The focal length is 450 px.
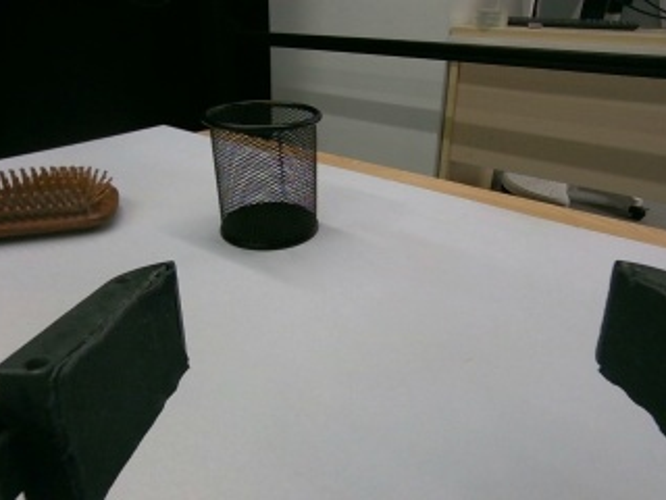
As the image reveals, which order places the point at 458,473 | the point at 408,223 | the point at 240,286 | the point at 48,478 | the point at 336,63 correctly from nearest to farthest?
the point at 48,478, the point at 458,473, the point at 240,286, the point at 408,223, the point at 336,63

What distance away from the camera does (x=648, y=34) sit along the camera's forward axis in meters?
1.108

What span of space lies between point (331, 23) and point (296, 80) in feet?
0.924

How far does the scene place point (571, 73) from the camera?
1217mm

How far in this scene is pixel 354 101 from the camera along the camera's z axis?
1.629 m

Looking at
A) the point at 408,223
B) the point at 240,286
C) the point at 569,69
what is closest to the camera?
the point at 240,286

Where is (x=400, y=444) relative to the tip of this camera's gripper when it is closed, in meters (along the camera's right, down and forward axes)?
(0.017, 0.080, 0.087)

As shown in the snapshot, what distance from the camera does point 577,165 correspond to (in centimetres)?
131.1

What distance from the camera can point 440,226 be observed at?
398 mm

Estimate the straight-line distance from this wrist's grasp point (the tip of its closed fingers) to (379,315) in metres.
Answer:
0.175

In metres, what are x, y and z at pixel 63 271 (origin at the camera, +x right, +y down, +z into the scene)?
(-0.192, 0.016, 0.329)

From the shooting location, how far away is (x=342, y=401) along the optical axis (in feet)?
0.727

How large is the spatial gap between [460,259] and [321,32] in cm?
142.8

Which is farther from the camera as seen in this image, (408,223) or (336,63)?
(336,63)

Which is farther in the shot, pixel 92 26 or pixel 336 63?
pixel 336 63

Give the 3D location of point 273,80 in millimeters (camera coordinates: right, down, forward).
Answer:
(-233, -674, 1804)

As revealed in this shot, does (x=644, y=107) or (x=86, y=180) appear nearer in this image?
(x=86, y=180)

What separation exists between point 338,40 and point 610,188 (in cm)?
89.3

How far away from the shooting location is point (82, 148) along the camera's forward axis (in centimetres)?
60.1

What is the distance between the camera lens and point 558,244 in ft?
1.198

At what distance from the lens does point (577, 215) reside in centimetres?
47.3

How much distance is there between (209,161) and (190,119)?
1250mm

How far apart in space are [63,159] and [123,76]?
1056 mm

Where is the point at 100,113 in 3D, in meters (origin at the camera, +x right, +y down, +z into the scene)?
(-0.730, -0.430, 1.449)

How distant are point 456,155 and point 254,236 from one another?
130.9 centimetres

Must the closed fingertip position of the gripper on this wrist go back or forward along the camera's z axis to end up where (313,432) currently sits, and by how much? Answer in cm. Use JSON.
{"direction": "forward", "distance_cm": 9.3}

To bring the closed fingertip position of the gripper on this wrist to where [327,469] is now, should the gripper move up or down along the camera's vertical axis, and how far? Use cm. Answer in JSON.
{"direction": "down", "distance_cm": 8.5}
